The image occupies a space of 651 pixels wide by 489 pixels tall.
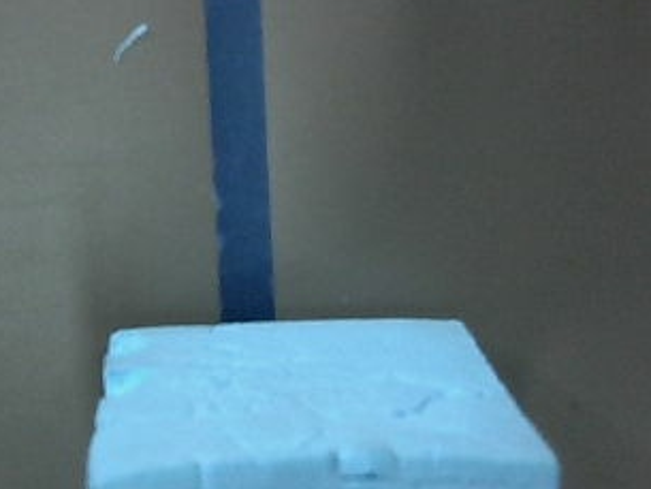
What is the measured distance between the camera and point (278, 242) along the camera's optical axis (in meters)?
0.18

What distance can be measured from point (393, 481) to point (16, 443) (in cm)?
8.5

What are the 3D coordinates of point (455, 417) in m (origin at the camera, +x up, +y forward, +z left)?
(-0.023, 0.137, -0.018)

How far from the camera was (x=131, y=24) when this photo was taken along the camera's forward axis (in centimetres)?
16.7

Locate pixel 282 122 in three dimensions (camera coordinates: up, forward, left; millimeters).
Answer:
(21, 173, 8)

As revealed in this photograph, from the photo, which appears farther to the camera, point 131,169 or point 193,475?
point 131,169

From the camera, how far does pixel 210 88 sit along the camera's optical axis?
0.17 m

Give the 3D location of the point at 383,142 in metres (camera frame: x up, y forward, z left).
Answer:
(0.018, 0.176, -0.010)

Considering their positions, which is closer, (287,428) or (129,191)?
(287,428)

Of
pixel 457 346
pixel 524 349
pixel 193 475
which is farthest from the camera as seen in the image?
pixel 524 349

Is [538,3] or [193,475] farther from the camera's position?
[538,3]

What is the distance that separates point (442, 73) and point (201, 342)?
0.206 ft

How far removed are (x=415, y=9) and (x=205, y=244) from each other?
0.06 meters

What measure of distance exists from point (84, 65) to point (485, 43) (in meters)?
0.07

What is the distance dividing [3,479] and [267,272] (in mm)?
63

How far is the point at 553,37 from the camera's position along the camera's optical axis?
0.577 feet

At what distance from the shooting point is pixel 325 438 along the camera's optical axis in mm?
128

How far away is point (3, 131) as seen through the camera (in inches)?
6.60

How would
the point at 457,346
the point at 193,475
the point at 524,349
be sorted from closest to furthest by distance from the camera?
the point at 193,475 < the point at 457,346 < the point at 524,349

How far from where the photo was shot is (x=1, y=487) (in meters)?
0.18

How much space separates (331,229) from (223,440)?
0.06 meters

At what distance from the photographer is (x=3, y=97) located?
0.17 metres

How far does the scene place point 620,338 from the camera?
18.9cm
